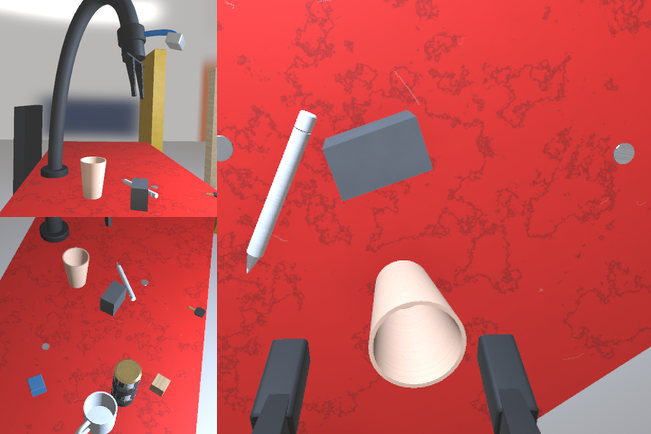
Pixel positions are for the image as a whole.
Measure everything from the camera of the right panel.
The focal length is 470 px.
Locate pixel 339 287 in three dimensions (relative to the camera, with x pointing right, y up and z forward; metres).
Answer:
(-0.082, -0.061, 0.407)

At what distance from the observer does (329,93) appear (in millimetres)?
357

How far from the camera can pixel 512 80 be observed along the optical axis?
38.0 centimetres

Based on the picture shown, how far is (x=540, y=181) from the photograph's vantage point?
0.41m

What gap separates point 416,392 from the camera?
45.3cm

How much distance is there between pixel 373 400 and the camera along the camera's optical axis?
44.8 cm

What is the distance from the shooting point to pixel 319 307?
1.345ft

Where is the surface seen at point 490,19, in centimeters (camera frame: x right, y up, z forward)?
(4.3, 15.1, 36.3)

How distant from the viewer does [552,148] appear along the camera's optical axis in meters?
0.40

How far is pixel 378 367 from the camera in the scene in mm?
329

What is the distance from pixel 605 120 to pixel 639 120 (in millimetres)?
31
